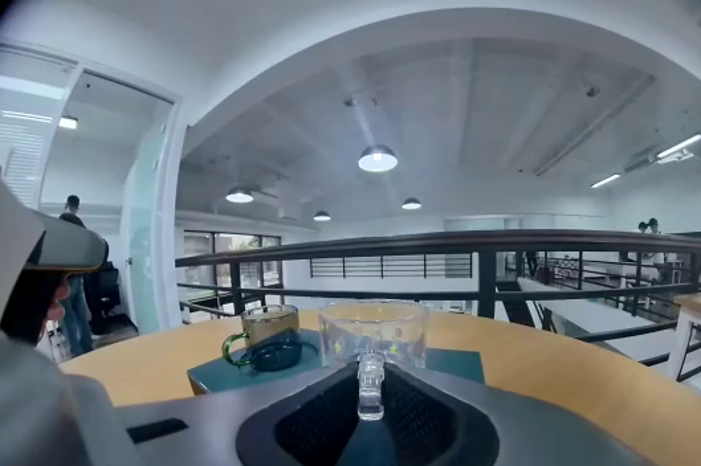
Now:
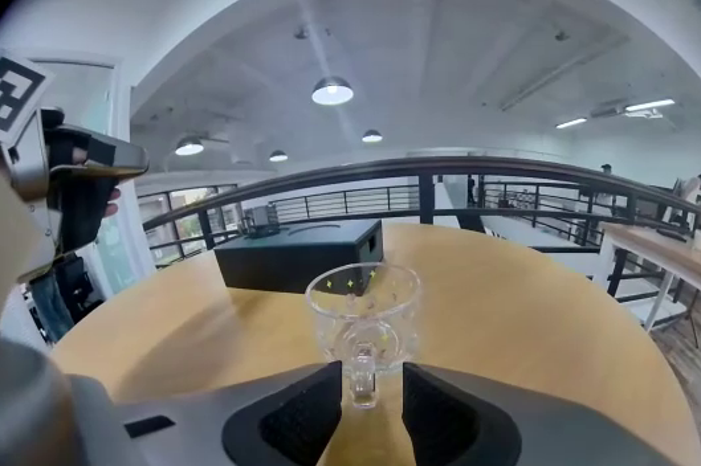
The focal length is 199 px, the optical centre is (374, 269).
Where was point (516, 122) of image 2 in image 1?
[551, 186]
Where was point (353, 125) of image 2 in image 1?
[395, 192]
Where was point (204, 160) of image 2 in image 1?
[252, 210]
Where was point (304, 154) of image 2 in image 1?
[346, 217]
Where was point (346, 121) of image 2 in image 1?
[389, 188]
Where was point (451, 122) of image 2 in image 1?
[488, 190]
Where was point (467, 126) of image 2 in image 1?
[503, 194]
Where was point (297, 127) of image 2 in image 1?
[342, 191]
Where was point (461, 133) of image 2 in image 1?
[498, 200]
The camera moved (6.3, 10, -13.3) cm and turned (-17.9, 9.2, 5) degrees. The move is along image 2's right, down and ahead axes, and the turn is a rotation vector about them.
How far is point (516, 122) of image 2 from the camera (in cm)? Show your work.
Same point in image 1: (551, 186)
Lens distortion: too large to triangulate
Estimated depth ≈ 425.7 cm
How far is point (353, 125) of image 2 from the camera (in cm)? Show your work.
Same point in image 1: (395, 192)
Lens distortion: too large to triangulate
Estimated depth ≈ 482.8 cm
